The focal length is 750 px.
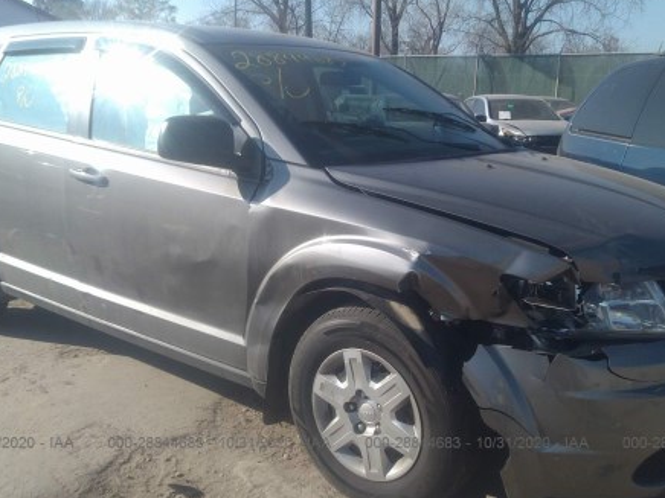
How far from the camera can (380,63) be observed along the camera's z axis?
4271 mm

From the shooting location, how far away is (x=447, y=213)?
263 centimetres

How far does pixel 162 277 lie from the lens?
11.2 feet

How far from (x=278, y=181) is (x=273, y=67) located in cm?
77

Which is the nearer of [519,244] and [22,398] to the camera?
[519,244]

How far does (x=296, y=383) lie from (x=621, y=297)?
1.26m

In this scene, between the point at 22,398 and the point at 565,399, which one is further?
the point at 22,398

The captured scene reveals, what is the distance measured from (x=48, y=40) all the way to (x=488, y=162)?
8.32 feet

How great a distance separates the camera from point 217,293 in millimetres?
3231

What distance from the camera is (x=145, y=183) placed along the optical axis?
3.46 m

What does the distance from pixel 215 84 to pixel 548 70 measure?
21418 millimetres

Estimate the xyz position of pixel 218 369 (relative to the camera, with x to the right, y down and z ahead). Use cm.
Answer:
(-50, 53, 332)

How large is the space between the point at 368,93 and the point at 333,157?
822 millimetres

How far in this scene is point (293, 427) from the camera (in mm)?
3576

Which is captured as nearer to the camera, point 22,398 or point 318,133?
point 318,133

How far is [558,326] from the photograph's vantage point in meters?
2.37

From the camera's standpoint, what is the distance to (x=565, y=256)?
2.39 m

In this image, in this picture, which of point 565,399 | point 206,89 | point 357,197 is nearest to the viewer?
point 565,399

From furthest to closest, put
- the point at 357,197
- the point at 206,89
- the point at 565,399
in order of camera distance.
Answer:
1. the point at 206,89
2. the point at 357,197
3. the point at 565,399

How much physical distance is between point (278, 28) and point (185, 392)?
37799 mm

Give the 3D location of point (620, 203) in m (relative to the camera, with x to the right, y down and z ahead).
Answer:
(1.11, -0.18, 2.87)

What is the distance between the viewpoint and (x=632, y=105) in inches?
207

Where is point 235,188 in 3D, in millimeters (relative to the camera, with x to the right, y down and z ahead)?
(-402, -254, 3155)
